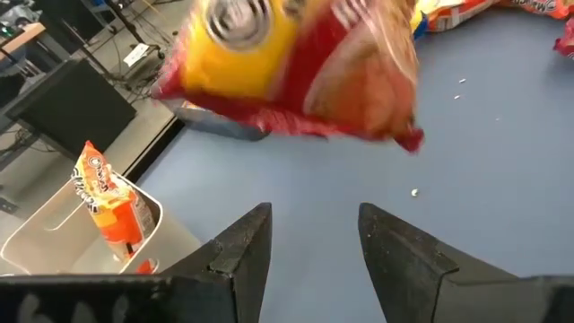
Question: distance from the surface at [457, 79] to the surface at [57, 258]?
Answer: About 0.535 metres.

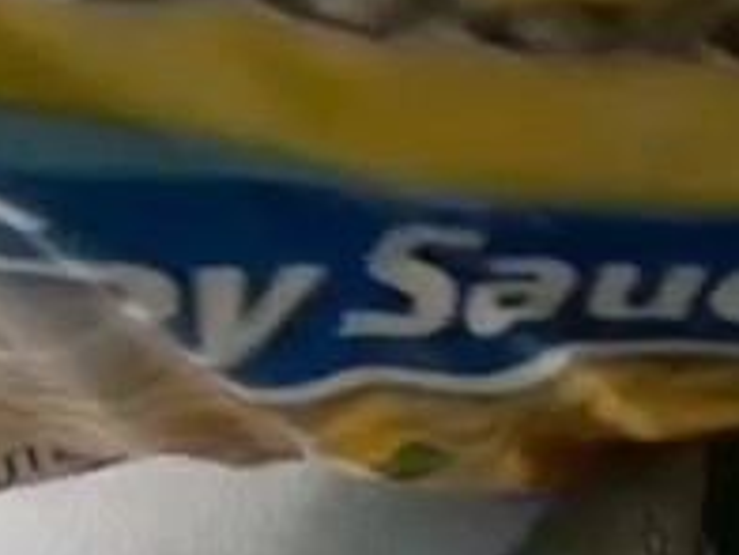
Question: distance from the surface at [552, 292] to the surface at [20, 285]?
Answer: About 0.030 metres.

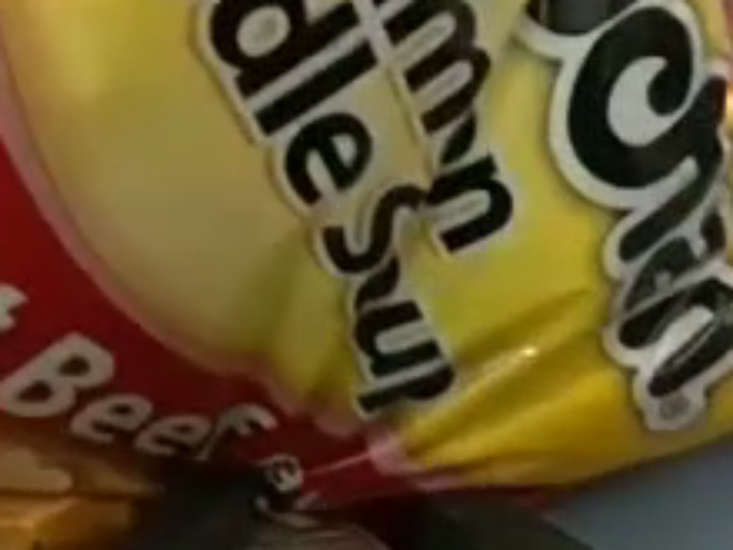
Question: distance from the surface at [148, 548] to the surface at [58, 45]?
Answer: About 0.039 metres.

